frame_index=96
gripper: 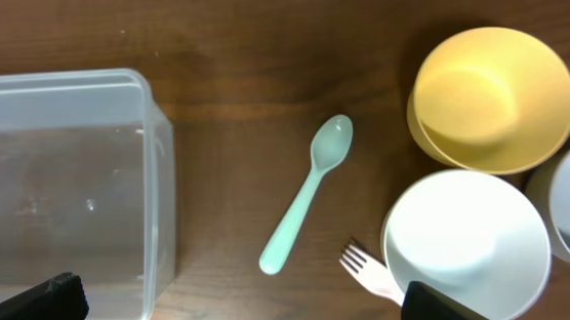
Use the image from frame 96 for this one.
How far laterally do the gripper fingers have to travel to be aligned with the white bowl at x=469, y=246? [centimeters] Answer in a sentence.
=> My estimate is 20.4 cm right.
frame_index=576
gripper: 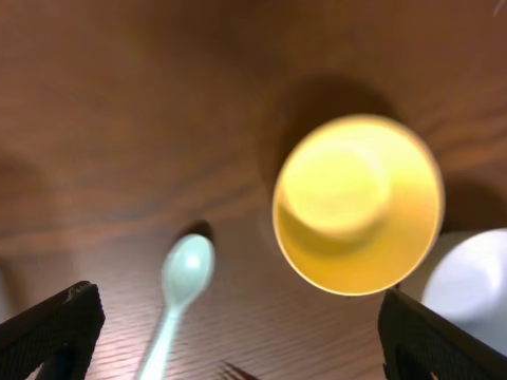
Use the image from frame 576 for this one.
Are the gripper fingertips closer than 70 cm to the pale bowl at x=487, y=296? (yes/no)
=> yes
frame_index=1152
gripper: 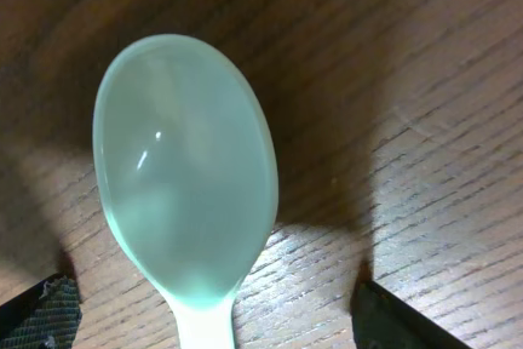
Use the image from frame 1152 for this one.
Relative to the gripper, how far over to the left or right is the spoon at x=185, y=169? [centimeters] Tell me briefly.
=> 0.4 cm left to line up with the spoon at x=185, y=169.
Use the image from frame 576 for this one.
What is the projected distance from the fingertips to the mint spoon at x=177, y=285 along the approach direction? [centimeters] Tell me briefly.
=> 13.1 cm ahead.
